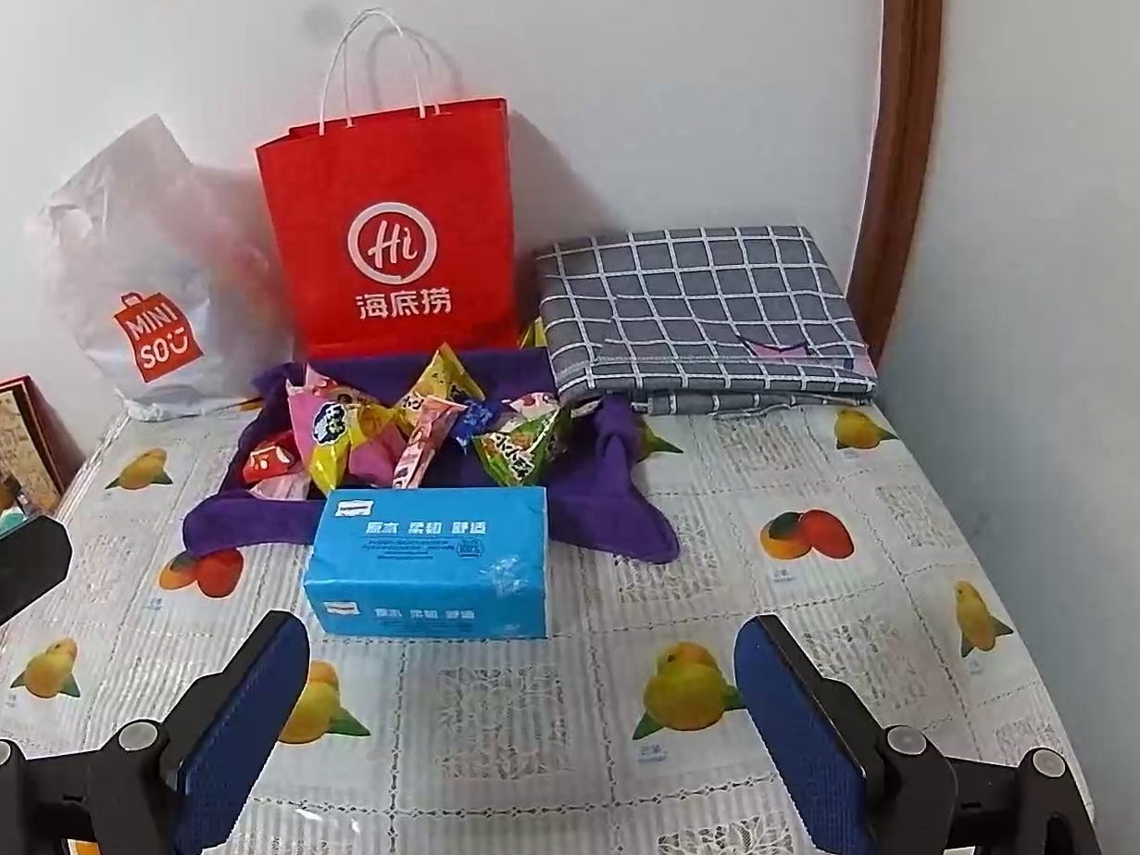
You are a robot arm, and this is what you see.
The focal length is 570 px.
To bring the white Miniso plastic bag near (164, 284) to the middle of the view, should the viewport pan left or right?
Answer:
left
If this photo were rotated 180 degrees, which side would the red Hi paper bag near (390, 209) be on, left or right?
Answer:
right
